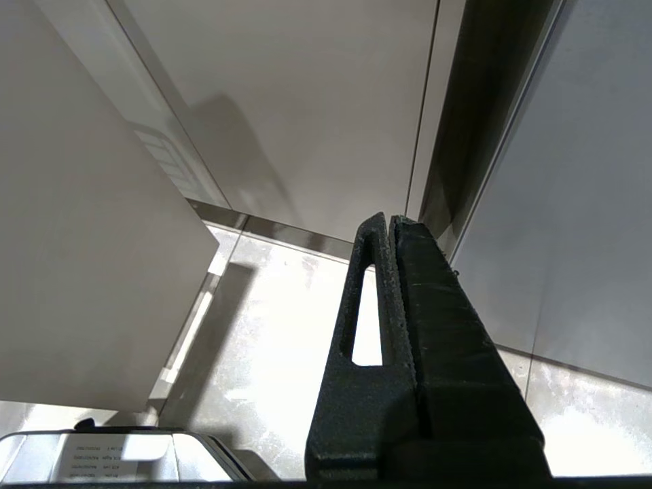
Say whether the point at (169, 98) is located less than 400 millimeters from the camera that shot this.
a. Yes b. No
b.
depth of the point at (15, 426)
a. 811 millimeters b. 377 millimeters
a.
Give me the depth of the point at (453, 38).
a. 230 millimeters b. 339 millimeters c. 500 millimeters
b.
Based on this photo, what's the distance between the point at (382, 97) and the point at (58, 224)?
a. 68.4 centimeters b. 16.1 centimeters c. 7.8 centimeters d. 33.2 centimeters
d.
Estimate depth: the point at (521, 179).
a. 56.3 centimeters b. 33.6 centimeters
b.
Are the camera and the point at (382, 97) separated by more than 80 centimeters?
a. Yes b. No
b.
